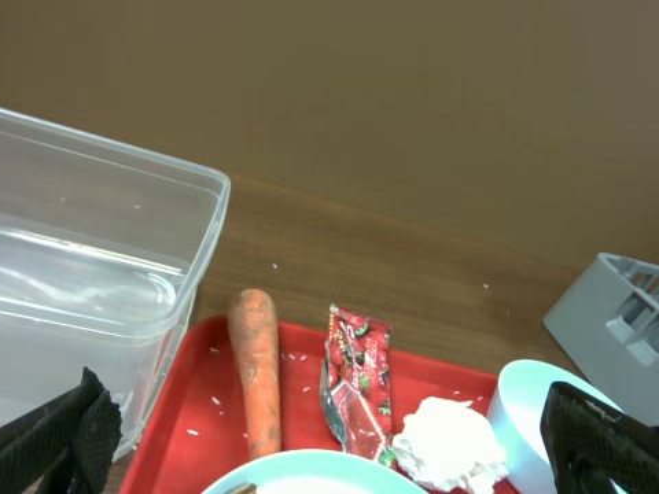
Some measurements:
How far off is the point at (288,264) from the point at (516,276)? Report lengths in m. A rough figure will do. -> 0.35m
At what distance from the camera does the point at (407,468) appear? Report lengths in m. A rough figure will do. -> 0.27m
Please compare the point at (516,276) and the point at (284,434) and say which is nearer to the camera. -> the point at (284,434)
